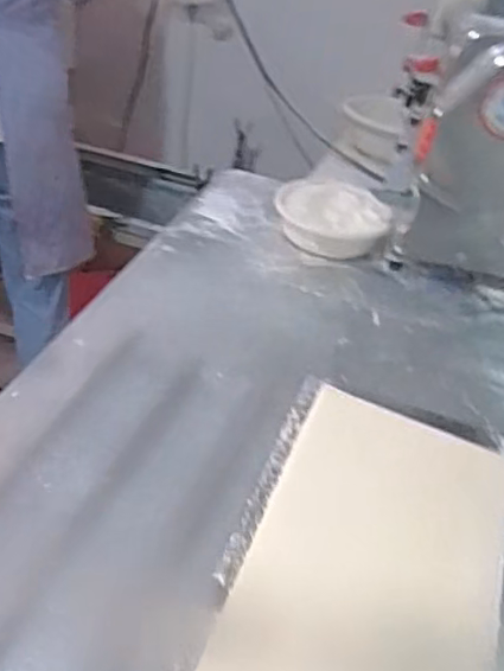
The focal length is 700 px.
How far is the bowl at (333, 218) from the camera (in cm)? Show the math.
Edge pixels: (276, 218), (393, 218)
Real size ≈ 19.7 cm
Size in the image = 393 - 276 = 117 px
Depth = focal length · real size / size in the image = 700 · 19.7 / 117 = 117.9 cm
